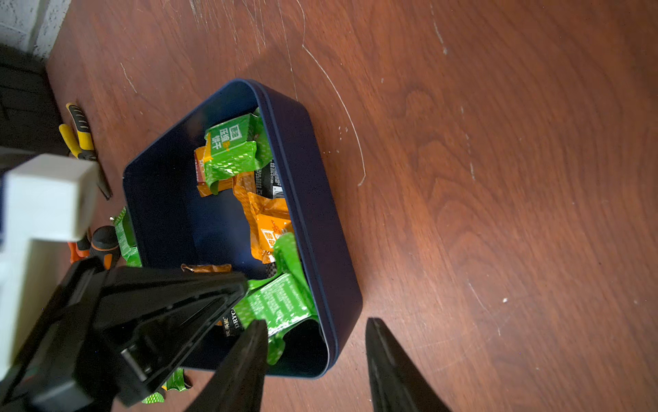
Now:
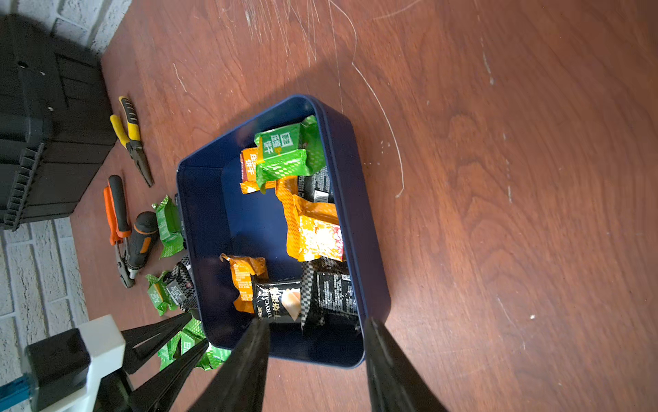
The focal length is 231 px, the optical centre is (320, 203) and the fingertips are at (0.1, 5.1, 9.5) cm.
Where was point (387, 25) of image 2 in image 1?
[335, 1]
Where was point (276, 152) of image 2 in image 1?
[224, 147]
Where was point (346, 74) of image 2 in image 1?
[298, 58]
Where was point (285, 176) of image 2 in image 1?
[239, 173]
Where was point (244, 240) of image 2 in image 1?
[208, 246]
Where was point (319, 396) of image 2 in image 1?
[298, 405]
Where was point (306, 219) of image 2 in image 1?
[264, 217]
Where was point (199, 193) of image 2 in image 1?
[152, 199]
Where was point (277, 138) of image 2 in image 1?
[226, 132]
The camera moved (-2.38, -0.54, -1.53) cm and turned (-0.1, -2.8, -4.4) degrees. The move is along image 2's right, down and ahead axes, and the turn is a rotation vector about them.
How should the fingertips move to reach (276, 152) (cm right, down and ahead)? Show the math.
In image 1: (224, 147)
Lens distortion: small
With the camera's turn undone = (224, 147) rotated by (0.1, 2.8, 4.4) degrees = (241, 141)
Shift in x = 241 - 276 = -35 px
Pixels from centre = 241 - 320 = -79 px
Depth = (focal length * move right - pixels from centre * move ahead) / shift = (231 * (-2.38) - (-79) * (-1.53)) / (-35) = (-549.78 - 120.87) / (-35) = -670.65 / (-35) = 19.2 cm
Right of the camera ~ -3.7 cm
Down from the camera ~ -3.9 cm
Offset = (right, down, depth) - fingertips = (-3.7, -3.9, 19.2) - (0.1, 5.1, 9.5) = (-3.8, -9.0, 9.7) cm
Between the fingers? no
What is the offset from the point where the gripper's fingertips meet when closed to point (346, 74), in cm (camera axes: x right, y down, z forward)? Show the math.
In image 1: (298, 58)
Lens distortion: small
With the camera's turn undone = (298, 58) rotated by (0.1, 2.8, 4.4) degrees = (320, 57)
Shift in x = 320 - 346 = -26 px
Pixels from centre = 320 - 320 = 0 px
Depth = (focal length * move right - pixels from centre * move ahead) / shift = (231 * (-2.38) - 0 * (-1.53)) / (-26) = (-549.78 - 0) / (-26) = -549.78 / (-26) = 21.1 cm
Right of the camera ~ 2.4 cm
Down from the camera ~ -10.9 cm
Offset = (right, down, depth) - fingertips = (2.4, -10.9, 21.1) - (0.1, 5.1, 9.5) = (2.3, -16.0, 11.6) cm
Between the fingers? no
